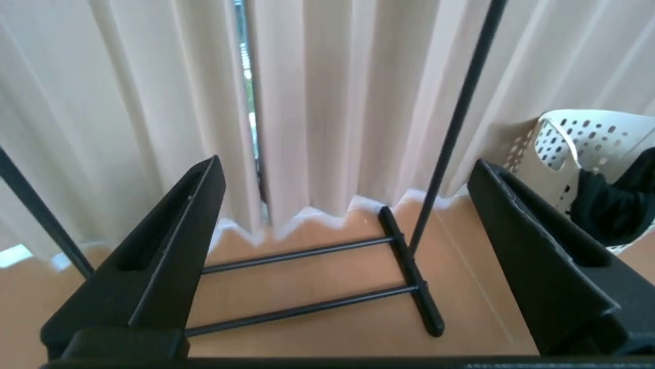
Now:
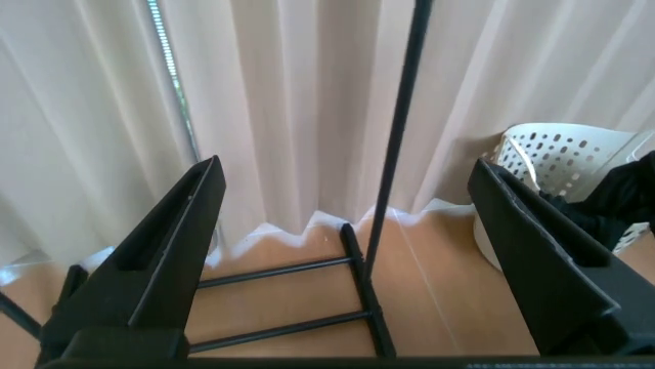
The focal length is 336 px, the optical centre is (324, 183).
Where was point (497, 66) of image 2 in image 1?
[536, 53]
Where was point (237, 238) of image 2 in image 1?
[283, 220]
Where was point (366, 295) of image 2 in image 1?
[411, 271]
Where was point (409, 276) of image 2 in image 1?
[447, 255]
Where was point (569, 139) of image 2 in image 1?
[598, 125]
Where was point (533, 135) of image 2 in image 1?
[564, 121]
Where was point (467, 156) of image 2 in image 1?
[501, 141]
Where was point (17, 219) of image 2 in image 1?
[86, 199]
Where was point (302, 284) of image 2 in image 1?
[347, 262]
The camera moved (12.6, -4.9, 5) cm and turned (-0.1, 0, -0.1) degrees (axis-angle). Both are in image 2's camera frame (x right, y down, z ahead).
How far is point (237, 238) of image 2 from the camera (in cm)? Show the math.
Same point in image 1: (283, 220)
Lens distortion: small
Corrected for the turn = (283, 220) rotated by (0.1, 0, 0.1) degrees = (283, 219)
Shift in x = 283 − 237 = 46 px
Pixels from centre = 283 − 324 = -41 px
Depth = (focal length × move right − pixels from centre × move ahead) ÷ shift = (336 × 12.6 − (-41) × 5) ÷ 46 = (4233.6 − (-205)) ÷ 46 = 4438.6 ÷ 46 = 96.5 cm
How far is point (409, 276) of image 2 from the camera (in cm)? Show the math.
Same point in image 1: (447, 255)
Lens distortion: small
Corrected for the turn = (447, 255) rotated by (0.1, 0, 0.1) degrees = (447, 255)
Shift in x = 447 − 409 = 38 px
Pixels from centre = 447 − 324 = 123 px
Depth = (focal length × move right − pixels from centre × move ahead) ÷ shift = (336 × 12.6 − 123 × 5) ÷ 38 = (4233.6 − 615) ÷ 38 = 3618.6 ÷ 38 = 95.2 cm
